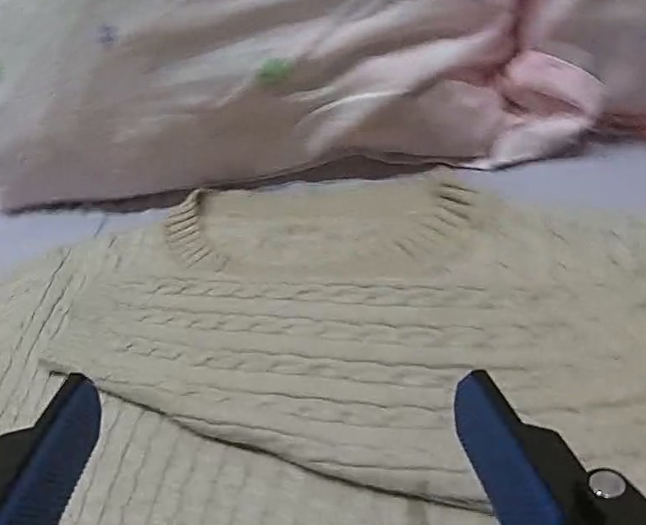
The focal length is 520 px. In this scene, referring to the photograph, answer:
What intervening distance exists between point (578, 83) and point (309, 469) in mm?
245

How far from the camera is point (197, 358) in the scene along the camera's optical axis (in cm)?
26.6

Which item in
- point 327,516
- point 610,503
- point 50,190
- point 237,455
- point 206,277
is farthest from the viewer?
point 50,190

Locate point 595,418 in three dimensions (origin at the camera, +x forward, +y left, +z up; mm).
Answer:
(178, -108, -61)

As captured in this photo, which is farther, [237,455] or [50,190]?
[50,190]

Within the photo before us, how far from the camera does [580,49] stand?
250 millimetres

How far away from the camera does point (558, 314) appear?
8.43 inches

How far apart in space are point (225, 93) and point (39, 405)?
224 millimetres

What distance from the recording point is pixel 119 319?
1.004ft

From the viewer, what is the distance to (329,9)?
0.886 feet

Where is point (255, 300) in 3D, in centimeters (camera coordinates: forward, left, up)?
(28.2, 3.7, -2.1)

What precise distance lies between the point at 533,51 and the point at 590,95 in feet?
0.14

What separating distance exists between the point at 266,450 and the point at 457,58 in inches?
9.07

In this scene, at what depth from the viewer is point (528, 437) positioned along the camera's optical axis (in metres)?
0.09

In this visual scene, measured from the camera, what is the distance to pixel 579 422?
0.588 ft

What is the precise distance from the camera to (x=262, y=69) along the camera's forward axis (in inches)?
11.38

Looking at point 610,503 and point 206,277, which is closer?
point 610,503

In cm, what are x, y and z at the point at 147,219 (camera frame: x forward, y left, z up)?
(37.9, 13.3, 3.2)

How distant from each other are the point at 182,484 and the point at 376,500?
9.0 centimetres

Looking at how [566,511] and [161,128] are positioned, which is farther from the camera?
[161,128]

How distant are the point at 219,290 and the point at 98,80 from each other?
0.17m

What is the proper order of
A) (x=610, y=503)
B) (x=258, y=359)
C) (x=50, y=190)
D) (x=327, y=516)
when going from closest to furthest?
1. (x=610, y=503)
2. (x=327, y=516)
3. (x=258, y=359)
4. (x=50, y=190)

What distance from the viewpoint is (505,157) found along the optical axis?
0.954 ft
